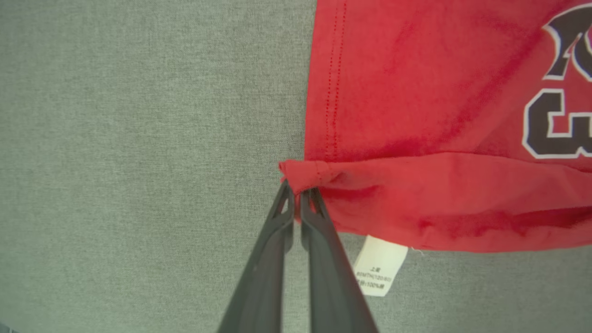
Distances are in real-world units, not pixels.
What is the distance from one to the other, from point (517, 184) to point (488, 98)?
47mm

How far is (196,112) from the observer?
0.131 m

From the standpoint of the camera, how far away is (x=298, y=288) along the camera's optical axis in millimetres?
144

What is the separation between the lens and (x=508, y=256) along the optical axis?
133 mm

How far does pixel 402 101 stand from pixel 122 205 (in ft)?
0.590

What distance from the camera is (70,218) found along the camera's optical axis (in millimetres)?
148

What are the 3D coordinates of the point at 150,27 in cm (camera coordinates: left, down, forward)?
(8.6, -7.8, 13.0)

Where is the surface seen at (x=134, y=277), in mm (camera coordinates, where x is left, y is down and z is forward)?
(111, 81, 151)

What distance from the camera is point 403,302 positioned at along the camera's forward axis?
0.142 m

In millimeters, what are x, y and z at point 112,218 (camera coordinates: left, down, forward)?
(120, 38, 145)

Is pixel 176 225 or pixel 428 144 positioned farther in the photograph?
pixel 176 225

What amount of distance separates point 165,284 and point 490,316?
218 mm

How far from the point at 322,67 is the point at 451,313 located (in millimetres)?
174

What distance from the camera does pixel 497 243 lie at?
0.123m

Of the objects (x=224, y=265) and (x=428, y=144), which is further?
(x=224, y=265)

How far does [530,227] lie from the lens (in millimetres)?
118

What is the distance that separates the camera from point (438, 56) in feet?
0.381

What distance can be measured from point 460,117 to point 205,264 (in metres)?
0.174

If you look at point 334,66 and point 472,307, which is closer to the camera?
point 334,66

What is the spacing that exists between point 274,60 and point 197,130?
60 mm

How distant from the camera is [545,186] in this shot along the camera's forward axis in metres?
0.111
